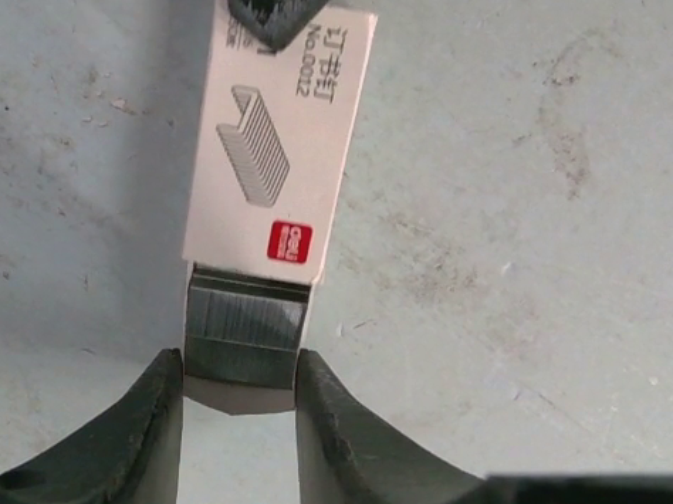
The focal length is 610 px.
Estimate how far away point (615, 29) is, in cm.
12.6
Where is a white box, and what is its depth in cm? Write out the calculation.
Position in the image: (283, 95)
Edges: (259, 276), (291, 44)
Span in the image = √((291 - 259)² + (276 - 44)²) = 234 px
Real span ≈ 4.6 cm
Distance = focal length · real span / span in the image = 610 · 4.6 / 234 = 12.0 cm
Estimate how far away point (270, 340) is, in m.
0.133
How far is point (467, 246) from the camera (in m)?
0.142
